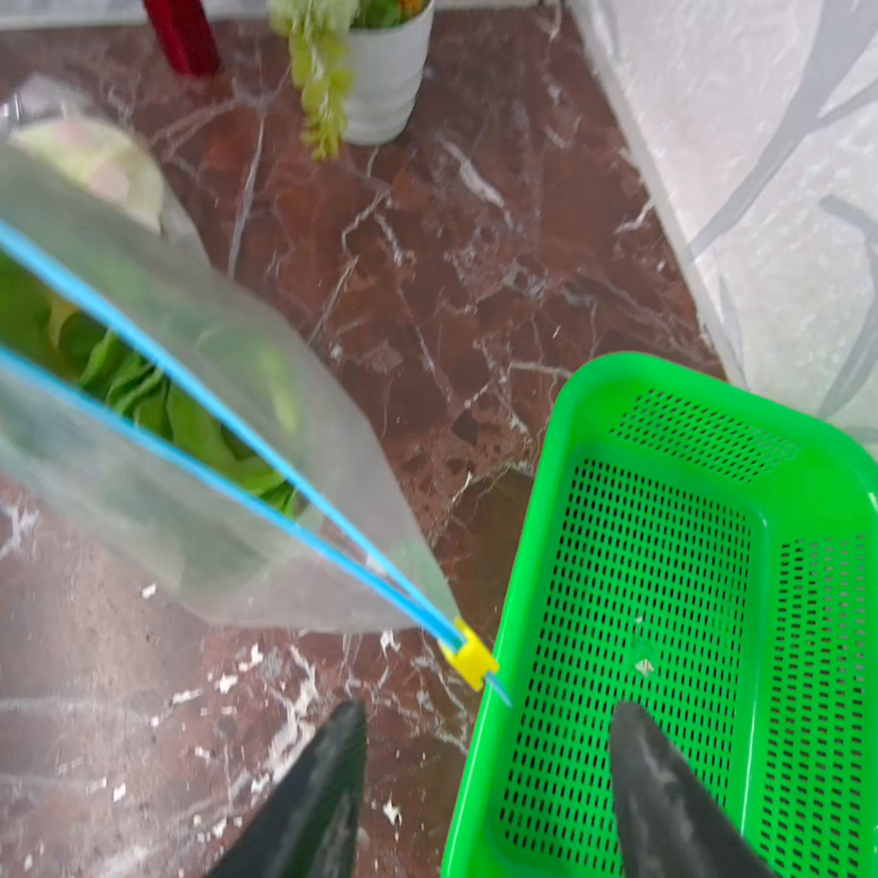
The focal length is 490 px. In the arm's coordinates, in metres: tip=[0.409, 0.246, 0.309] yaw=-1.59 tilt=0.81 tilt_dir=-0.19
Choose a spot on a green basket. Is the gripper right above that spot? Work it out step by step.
Green basket: at (707, 595)
Where the gripper would land: (417, 649)
Gap right in the picture ≈ 0.240 m
Gap up in the picture ≈ 0.041 m
Picture right, in the arm's axes = (cos(yaw), sin(yaw)) = (cos(-1.59), sin(-1.59)) = (-0.019, -1.000)
Picture up, in the arm's axes = (-sin(yaw), cos(yaw)) = (1.000, -0.019)
Move = gap right × picture right + gap up × picture up = 0.240 × (-0.019, -1.000) + 0.041 × (1.000, -0.019) = (0.036, -0.241) m
Target = tip + move = (0.409, 0.246) + (0.036, -0.241) = (0.445, 0.005) m
Distance to move = √(0.036² + (-0.241)²) = 0.244 m
Lined up (within 0.02 m)? 0.244 ≥ 0.02, so no
